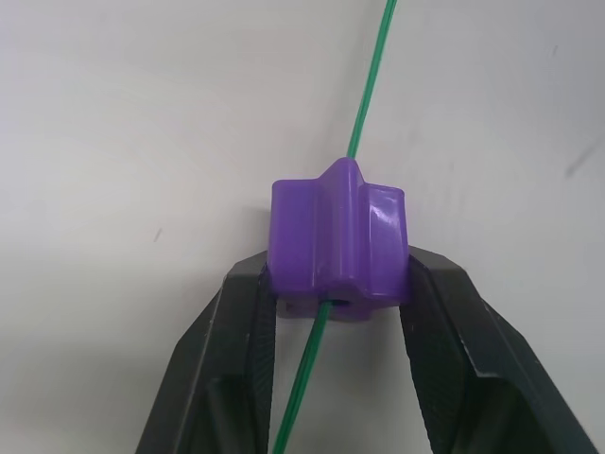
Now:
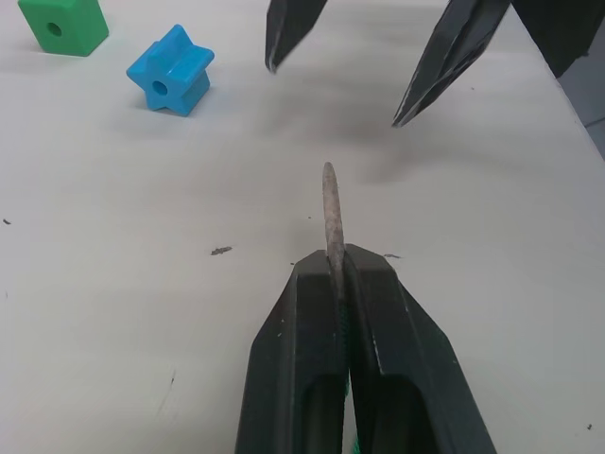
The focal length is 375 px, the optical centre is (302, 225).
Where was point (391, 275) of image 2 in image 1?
on the gripper
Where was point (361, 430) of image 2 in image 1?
on the gripper
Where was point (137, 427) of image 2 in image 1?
[219, 0]
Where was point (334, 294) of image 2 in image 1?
on the gripper
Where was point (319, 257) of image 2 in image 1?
on the gripper
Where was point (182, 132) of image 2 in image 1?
out of view
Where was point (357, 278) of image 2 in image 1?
on the gripper
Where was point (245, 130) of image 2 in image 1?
out of view
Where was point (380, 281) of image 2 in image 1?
on the gripper
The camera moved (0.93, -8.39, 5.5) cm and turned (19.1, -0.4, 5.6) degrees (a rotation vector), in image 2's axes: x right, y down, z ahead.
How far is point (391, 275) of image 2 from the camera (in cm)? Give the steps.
In image 1: it moves with the camera, so can't triangulate
Estimated depth ≈ 7.6 cm
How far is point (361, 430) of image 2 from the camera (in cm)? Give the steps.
In image 1: it moves with the camera, so can't triangulate
Estimated depth ≈ 6.7 cm
